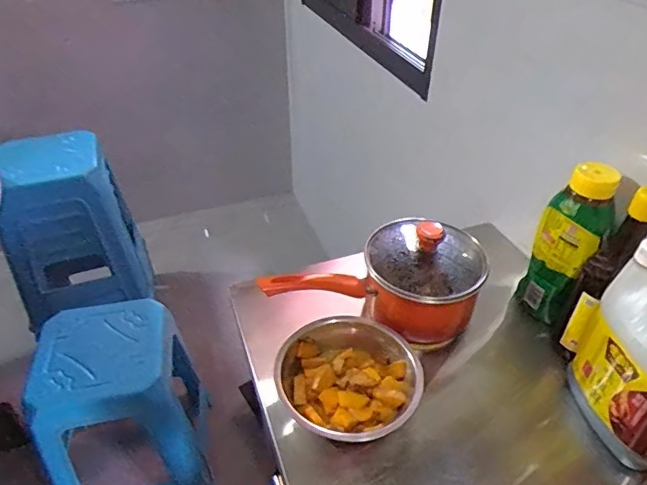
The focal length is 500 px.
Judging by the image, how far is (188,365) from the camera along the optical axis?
1.45 meters

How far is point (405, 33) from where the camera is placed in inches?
57.00

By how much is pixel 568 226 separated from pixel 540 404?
11.50 inches

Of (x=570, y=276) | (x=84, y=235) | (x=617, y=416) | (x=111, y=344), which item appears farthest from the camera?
(x=84, y=235)

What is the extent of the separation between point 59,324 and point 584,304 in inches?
43.16

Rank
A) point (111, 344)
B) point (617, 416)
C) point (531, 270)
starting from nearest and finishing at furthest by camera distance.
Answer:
point (617, 416), point (531, 270), point (111, 344)

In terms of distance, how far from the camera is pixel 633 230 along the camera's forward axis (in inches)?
22.27

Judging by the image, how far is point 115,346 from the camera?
1.14 m

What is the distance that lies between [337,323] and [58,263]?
3.995ft

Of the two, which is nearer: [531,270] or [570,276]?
[570,276]

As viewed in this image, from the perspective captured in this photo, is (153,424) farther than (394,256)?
Yes

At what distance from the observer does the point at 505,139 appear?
1.14 m

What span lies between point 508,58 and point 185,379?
1.19 meters

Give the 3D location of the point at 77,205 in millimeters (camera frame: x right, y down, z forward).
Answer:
(-714, -108, 1441)

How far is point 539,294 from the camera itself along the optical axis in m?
0.72

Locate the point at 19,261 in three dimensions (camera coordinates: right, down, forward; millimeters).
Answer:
(-904, 56, 1476)

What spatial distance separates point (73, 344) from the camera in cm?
113.5

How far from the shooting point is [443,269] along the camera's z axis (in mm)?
675

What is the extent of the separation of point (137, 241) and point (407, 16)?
46.31 inches

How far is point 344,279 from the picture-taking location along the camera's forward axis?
0.70 metres

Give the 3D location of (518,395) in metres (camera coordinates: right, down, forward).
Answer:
(0.315, 0.248, 0.800)

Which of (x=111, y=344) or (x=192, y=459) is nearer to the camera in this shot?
(x=111, y=344)

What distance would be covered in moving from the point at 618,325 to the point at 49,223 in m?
1.45
